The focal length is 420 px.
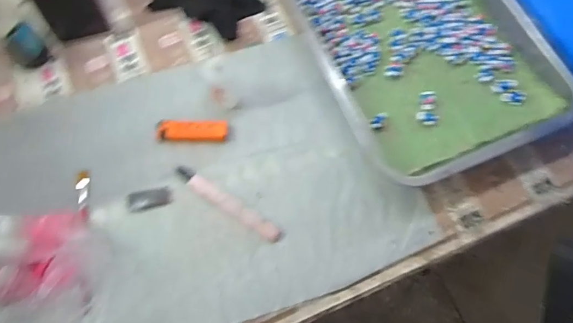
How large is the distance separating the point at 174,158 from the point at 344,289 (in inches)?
9.17

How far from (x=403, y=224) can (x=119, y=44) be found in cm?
41.1

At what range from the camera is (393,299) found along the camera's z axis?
3.597ft

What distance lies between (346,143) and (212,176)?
158 millimetres

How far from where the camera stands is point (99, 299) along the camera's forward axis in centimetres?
40.9

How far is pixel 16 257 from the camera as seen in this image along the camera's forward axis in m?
0.387

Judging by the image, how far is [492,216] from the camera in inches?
18.20

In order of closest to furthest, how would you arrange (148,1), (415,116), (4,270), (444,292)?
(4,270) < (415,116) < (148,1) < (444,292)

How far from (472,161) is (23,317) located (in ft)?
1.506

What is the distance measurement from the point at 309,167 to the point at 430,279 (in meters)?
0.782

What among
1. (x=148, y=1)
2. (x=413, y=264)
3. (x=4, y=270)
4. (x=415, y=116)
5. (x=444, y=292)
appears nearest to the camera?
(x=4, y=270)

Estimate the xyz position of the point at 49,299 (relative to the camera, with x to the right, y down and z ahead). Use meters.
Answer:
(-0.220, 0.128, 0.389)

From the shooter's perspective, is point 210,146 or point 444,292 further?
point 444,292

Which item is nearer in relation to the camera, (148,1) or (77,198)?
(77,198)

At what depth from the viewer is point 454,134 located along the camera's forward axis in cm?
49.9

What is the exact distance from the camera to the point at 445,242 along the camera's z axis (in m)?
0.461

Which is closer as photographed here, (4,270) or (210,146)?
(4,270)

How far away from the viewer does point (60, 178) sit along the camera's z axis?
45.8 centimetres

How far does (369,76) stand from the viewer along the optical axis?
1.692 ft

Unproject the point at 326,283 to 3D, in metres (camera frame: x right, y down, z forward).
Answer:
(0.041, 0.125, 0.437)

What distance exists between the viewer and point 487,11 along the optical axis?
54.9 cm

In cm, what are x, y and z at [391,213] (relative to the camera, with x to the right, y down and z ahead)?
(11.5, 5.6, 46.4)

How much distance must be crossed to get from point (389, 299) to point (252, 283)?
76.1 cm
